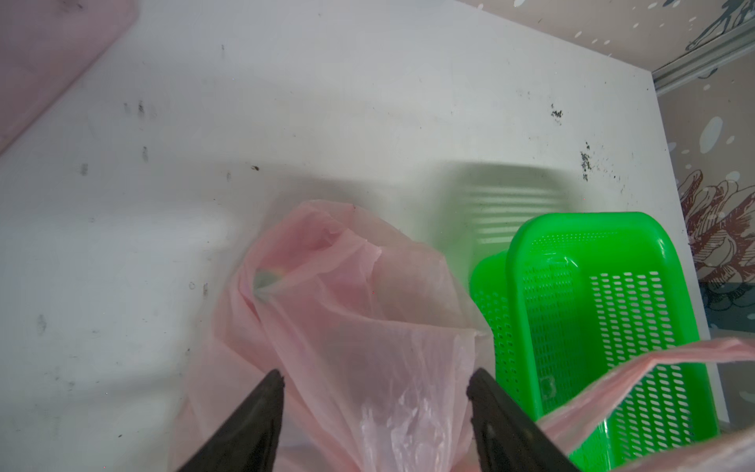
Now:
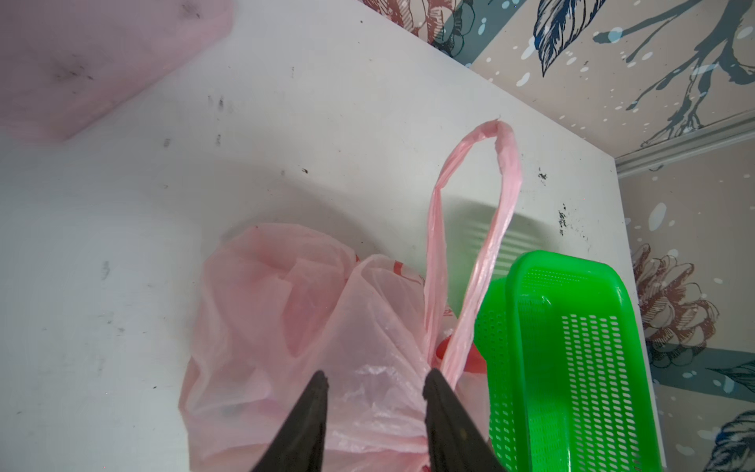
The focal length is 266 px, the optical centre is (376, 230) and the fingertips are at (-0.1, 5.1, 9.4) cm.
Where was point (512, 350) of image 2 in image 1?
[518, 337]
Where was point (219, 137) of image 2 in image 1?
[145, 150]
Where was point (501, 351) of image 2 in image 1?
[508, 339]
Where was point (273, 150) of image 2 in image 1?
[212, 151]
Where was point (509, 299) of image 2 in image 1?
[510, 281]
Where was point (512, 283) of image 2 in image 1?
[513, 262]
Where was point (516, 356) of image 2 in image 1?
[523, 343]
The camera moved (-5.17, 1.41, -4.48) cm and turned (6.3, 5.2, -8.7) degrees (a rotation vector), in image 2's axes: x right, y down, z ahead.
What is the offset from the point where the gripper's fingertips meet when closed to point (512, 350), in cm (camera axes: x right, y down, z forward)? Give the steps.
Match in image 1: (518, 337)
Lens distortion: small
Corrected for the turn = (518, 337) rotated by (-6.3, -5.2, 8.7) degrees = (475, 387)
Disparity in x = 475 - 512 = -37 px
Pixels from centre = 475 - 376 = 99 px
Depth = (focal length * move right - pixels from centre * move ahead) / disparity = (266 * (-5.17) - 99 * (-4.48)) / (-37) = (-1375.22 - (-443.52)) / (-37) = -931.7 / (-37) = 25.2 cm
Right of the camera ≈ 12.9 cm
Down from the camera ≈ 10.7 cm
Offset = (right, down, depth) - fingertips = (12.9, 10.7, 25.2) - (-0.1, 5.1, 9.4) = (13.0, 5.6, 15.8) cm
Would the fingertips close on that exact spot? no
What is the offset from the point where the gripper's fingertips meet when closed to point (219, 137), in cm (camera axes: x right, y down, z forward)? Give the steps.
Match in image 1: (145, 150)
Lens distortion: small
Corrected for the turn = (145, 150) rotated by (-6.3, -5.2, 8.7) degrees = (122, 138)
Disparity in x = 122 - 219 = -97 px
Pixels from centre = 122 - 376 = -254 px
Depth = (focal length * move right - pixels from centre * move ahead) / disparity = (266 * (-5.17) - (-254) * (-4.48)) / (-97) = (-1375.22 - 1137.92) / (-97) = -2513.14 / (-97) = 25.9 cm
Right of the camera ≈ -15.3 cm
Down from the camera ≈ -8.5 cm
Offset = (right, down, depth) - fingertips = (-15.3, -8.5, 25.9) - (-0.1, 5.1, 9.4) = (-15.2, -13.6, 16.5) cm
Would the fingertips close on that exact spot? no
